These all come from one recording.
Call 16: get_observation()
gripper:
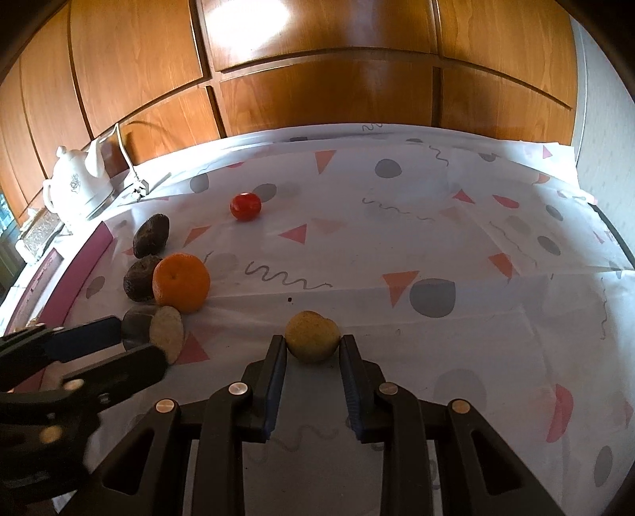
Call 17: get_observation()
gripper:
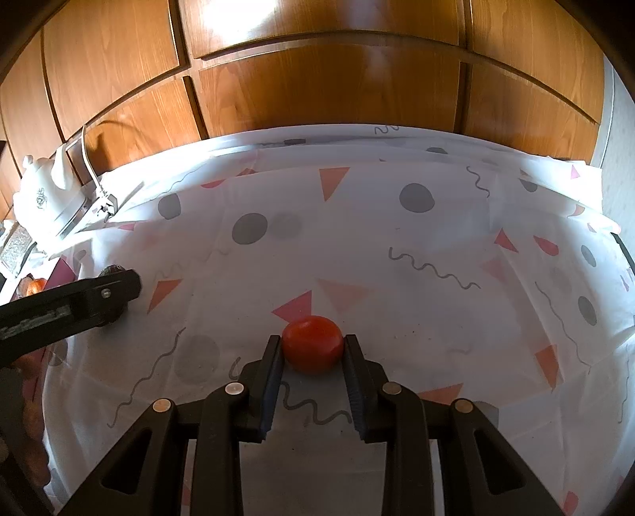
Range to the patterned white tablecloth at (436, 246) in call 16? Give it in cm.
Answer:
16.6cm
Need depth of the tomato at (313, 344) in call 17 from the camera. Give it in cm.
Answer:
10.6cm
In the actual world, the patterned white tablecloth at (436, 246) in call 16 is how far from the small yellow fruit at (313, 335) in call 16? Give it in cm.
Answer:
12.0cm
